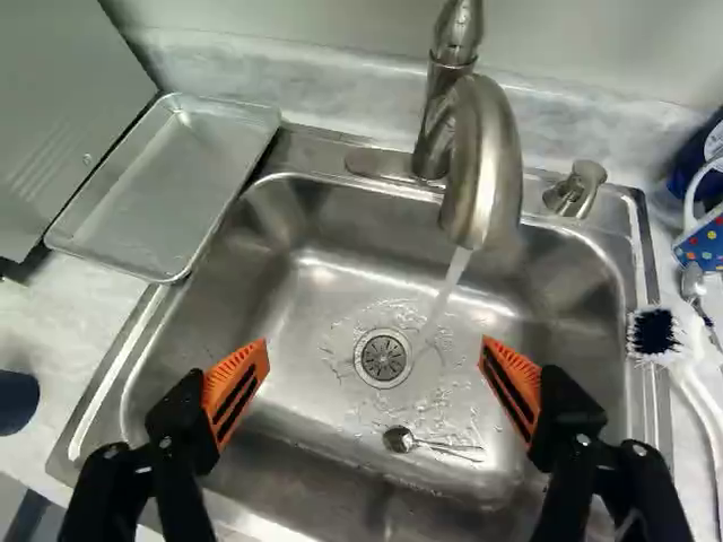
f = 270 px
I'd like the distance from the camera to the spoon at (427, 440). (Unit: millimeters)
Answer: 457 mm
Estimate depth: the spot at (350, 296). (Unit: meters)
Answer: 0.553 m
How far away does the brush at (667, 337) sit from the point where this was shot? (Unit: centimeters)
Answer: 27.7 cm
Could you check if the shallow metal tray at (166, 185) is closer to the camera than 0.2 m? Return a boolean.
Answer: False
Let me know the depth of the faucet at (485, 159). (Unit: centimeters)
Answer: 15.9 cm
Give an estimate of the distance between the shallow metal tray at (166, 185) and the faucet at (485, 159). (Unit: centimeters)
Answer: 47.1 cm
